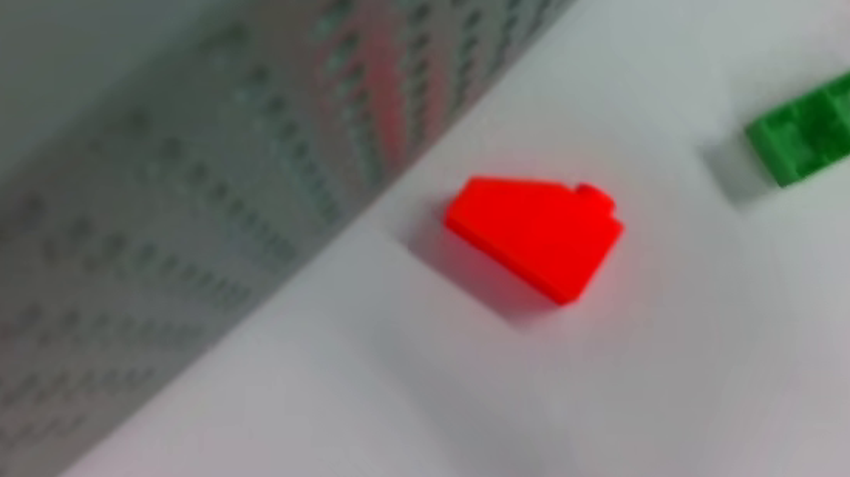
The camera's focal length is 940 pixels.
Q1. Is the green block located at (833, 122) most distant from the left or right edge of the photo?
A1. left

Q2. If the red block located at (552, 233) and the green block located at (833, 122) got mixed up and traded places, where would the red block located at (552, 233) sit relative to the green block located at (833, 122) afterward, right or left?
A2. right

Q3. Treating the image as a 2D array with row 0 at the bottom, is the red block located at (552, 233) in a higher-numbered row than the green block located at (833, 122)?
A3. no

